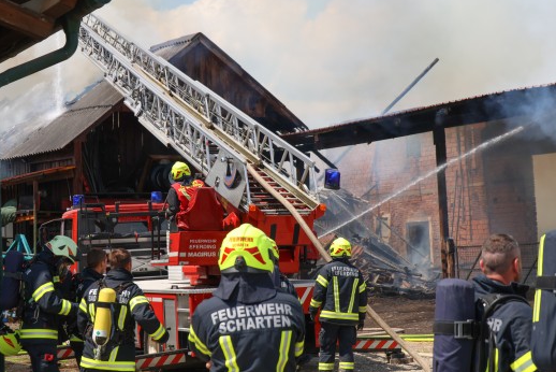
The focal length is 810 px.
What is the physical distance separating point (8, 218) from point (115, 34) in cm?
479

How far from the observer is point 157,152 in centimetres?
2131

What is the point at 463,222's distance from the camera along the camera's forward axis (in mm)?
22710

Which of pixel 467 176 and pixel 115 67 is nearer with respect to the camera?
pixel 115 67

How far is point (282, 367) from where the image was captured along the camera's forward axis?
152 inches

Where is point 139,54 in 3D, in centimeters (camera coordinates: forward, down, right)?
(1702, -276, -291)

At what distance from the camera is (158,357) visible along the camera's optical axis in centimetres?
873

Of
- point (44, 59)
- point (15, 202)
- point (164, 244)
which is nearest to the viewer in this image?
point (44, 59)

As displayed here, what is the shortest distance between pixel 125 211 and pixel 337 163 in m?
16.8

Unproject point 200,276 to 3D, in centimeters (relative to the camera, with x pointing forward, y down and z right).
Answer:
(979, 109, -94)

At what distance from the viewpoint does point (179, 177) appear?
10135 mm

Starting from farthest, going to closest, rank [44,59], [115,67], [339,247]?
[115,67] > [339,247] > [44,59]

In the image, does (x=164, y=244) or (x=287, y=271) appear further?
(x=164, y=244)

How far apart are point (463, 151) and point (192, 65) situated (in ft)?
25.4

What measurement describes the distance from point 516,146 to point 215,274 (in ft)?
41.0

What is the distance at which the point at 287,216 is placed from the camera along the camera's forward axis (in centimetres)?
995

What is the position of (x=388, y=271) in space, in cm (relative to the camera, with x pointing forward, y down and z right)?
(2064, 218, 281)

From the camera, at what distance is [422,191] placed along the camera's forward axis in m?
25.0

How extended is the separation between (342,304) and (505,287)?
202 inches

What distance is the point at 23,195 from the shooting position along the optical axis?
21124mm

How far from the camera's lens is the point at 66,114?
73.8 feet

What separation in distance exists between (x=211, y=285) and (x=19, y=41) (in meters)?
3.55

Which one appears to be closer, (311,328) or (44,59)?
(44,59)
